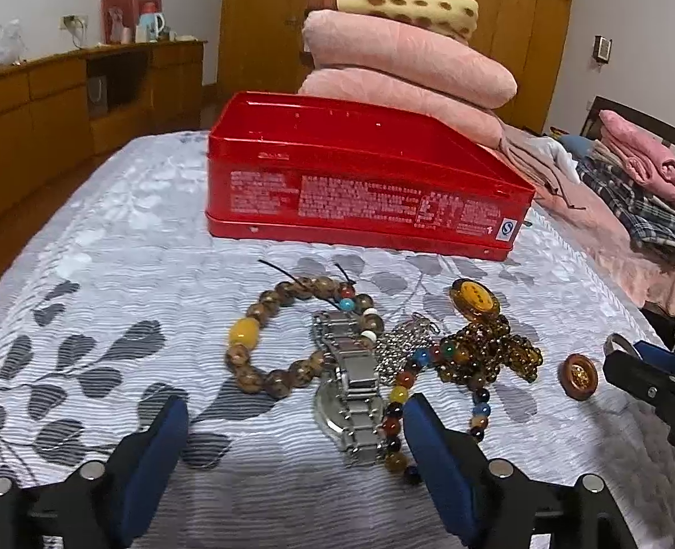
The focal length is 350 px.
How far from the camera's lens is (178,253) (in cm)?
20.1

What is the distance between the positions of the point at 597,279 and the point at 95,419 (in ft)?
1.401

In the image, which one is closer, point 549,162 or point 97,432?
point 97,432

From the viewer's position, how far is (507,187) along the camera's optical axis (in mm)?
234

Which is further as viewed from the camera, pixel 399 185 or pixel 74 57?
pixel 74 57

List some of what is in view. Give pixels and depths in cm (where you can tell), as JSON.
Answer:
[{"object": "multicoloured bead bracelet", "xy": [393, 427]}, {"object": "brown wooden bead bracelet", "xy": [279, 339]}, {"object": "amber bead strand", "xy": [490, 356]}, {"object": "metal watch", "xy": [350, 391], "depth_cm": 12.9}]

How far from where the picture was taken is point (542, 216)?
16.02 inches

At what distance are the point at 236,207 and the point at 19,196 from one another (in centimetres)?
153.9

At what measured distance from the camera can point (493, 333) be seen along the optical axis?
18.1 centimetres

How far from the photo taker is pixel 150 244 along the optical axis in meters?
0.205

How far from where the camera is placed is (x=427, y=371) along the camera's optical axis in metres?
0.164

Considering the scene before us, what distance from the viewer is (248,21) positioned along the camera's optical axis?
3026mm

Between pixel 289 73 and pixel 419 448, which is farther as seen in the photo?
pixel 289 73

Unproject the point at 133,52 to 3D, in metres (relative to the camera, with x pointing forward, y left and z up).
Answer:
(1.583, 1.195, 1.425)

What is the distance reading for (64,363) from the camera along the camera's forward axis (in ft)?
0.396

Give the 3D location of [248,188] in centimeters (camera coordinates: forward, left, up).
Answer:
(20.7, 5.3, 5.4)

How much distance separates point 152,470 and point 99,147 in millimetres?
1975

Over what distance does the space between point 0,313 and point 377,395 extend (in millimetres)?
208
